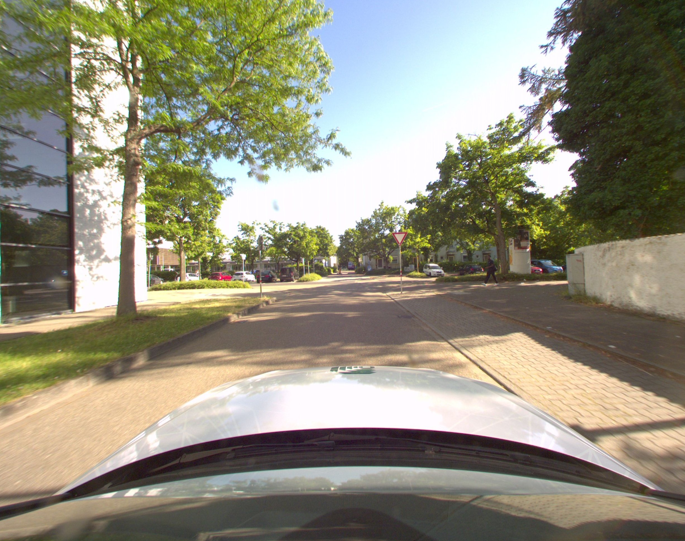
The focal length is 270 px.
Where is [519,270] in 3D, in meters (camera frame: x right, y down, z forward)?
(13.25, 0.02, 19.99)

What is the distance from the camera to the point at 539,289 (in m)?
11.1

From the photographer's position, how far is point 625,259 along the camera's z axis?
6.44 meters

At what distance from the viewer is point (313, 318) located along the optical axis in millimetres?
8164

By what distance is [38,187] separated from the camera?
10946mm

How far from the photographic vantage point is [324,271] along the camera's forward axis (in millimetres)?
45934

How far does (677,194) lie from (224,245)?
50032 millimetres

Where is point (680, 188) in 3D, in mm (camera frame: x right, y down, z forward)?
(9290, -2226, 7164)

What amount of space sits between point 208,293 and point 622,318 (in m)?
18.7

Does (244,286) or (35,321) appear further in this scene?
(244,286)

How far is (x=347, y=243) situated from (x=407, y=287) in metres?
55.4

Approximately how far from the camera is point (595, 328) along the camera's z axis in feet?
16.9

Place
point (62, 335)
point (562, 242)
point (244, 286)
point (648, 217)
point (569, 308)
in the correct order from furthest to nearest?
point (562, 242), point (244, 286), point (648, 217), point (569, 308), point (62, 335)

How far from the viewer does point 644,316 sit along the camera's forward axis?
5.76 m

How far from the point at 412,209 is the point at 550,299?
35697mm

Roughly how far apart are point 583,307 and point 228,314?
10.2 meters

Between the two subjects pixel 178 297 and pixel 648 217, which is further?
pixel 178 297

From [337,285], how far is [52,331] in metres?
16.5

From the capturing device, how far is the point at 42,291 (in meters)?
10.4

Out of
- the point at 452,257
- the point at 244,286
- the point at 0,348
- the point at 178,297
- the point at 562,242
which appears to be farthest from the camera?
the point at 452,257

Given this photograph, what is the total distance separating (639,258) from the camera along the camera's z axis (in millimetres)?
6019

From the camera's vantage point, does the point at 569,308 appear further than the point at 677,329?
Yes

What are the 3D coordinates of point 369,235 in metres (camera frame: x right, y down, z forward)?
(4.24, -5.49, 42.76)
